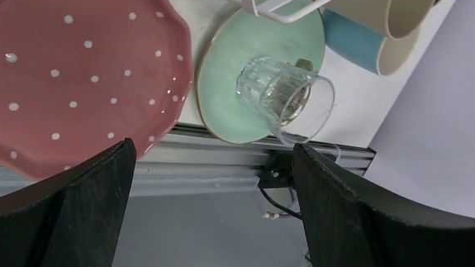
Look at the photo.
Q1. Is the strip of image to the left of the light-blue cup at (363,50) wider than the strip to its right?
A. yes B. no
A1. A

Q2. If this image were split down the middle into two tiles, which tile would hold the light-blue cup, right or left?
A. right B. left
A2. A

